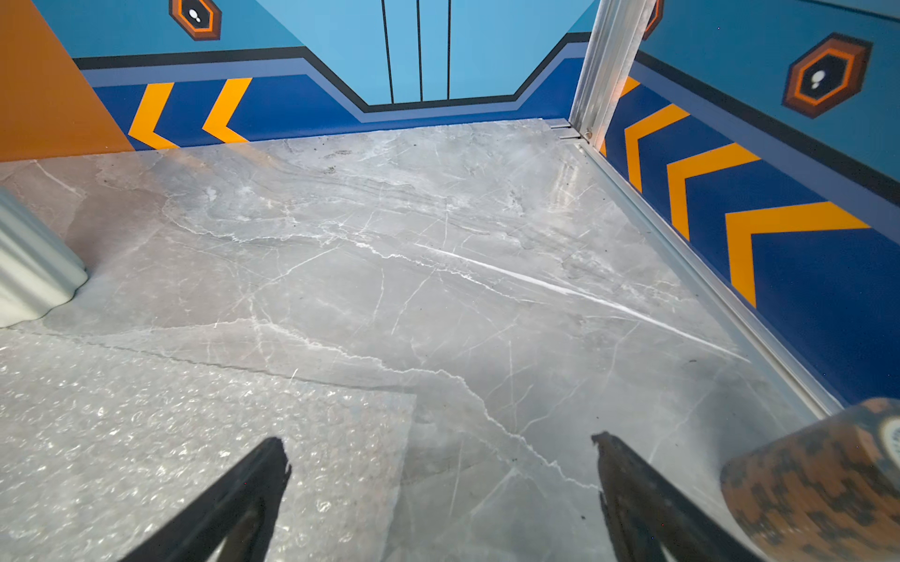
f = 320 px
Question: To grab the brown patterned tape roll at (811, 492), do I steer left or right?
(A) left
(B) right
Answer: (B) right

Question: Determine how far the end effector tips are from the bubble wrap at (126, 428).
(A) 18.5 centimeters
(B) 7.9 centimeters
(C) 12.1 centimeters
(D) 5.2 centimeters
Answer: (A) 18.5 centimeters

Question: in the cam frame, jaws up or down toward the brown patterned tape roll at (811, 492)
(A) up
(B) down
Answer: (B) down

Question: I need the approach-axis distance from the fingertips to the brown patterned tape roll at (811, 492).
Answer: 0.8 centimeters

